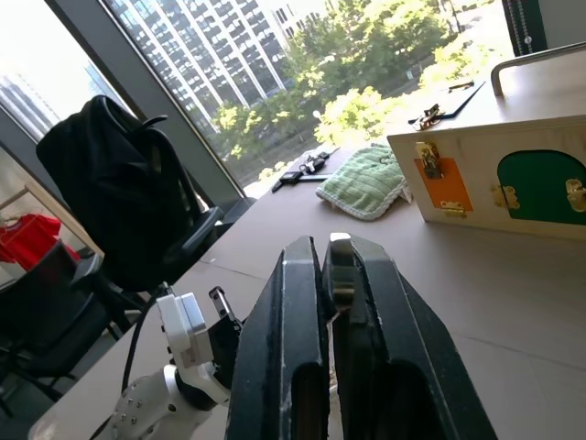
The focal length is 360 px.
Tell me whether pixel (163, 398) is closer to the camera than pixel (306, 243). nope
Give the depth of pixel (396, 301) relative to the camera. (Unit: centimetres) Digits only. 6.9
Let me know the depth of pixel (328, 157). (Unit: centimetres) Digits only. 74.8
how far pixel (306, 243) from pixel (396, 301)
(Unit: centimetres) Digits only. 2.8
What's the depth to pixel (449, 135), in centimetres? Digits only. 34.0
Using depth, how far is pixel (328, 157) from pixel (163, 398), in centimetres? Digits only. 56.5
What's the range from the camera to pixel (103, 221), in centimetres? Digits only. 89.7
